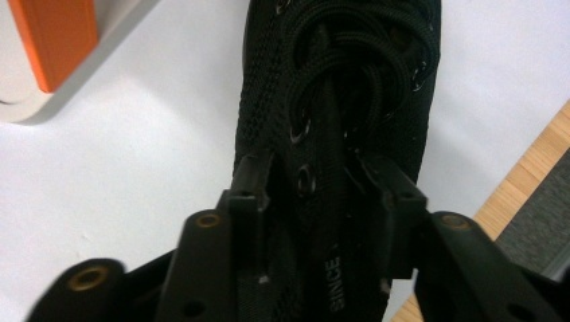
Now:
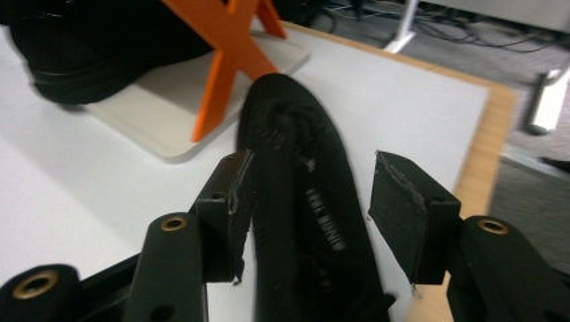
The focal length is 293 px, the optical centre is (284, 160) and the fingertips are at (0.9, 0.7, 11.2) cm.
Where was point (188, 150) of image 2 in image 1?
[43, 107]
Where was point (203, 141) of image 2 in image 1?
[64, 90]
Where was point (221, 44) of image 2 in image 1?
out of view
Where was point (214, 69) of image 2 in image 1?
out of view
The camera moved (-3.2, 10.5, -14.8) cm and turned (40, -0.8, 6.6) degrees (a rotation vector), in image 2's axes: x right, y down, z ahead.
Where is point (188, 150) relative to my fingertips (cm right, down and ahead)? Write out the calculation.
Same point in image 1: (43, 107)
Lens distortion: small
With the camera's turn undone = (43, 107) rotated by (-40, 0.8, -6.6) degrees = (17, 362)
Shift in y = 362 - 150 = 212 px
Pixels from centre = 362 - 160 = 202 px
Depth = (focal length × move down - pixels from centre × move ahead) / shift = (293 × 10.5 - 202 × (-14.8)) / 212 = (3076.5 - (-2989.6)) / 212 = 6066.1 / 212 = 28.6 cm
Right of the camera = (x - centre x) × depth / focal length = (188 - 284) × 28.6 / 293 = -9.4 cm
Down from the camera = (y - centre y) × depth / focal length = (150 - 160) × 28.6 / 293 = -1.0 cm
Offset = (right, down, depth) - fingertips = (-9.4, -1.0, 28.6) - (0.9, 0.7, 11.2) = (-10.3, -1.7, 17.4) cm
Between the fingers? no
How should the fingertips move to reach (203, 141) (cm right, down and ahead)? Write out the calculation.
Same point in image 1: (64, 90)
Lens distortion: small
With the camera's turn undone = (64, 90) rotated by (-40, 0.8, -6.6) degrees = (50, 336)
Shift in y = 336 - 141 = 195 px
Pixels from centre = 336 - 160 = 176 px
Depth = (focal length × move down - pixels from centre × move ahead) / shift = (293 × 10.5 - 176 × (-14.8)) / 195 = (3076.5 - (-2604.8)) / 195 = 5681.3 / 195 = 29.1 cm
Right of the camera = (x - centre x) × depth / focal length = (203 - 284) × 29.1 / 293 = -8.0 cm
Down from the camera = (y - centre y) × depth / focal length = (141 - 160) × 29.1 / 293 = -1.9 cm
Offset = (right, down, depth) - fingertips = (-8.0, -1.9, 29.1) - (0.9, 0.7, 11.2) = (-8.9, -2.6, 17.9) cm
Between the fingers? no
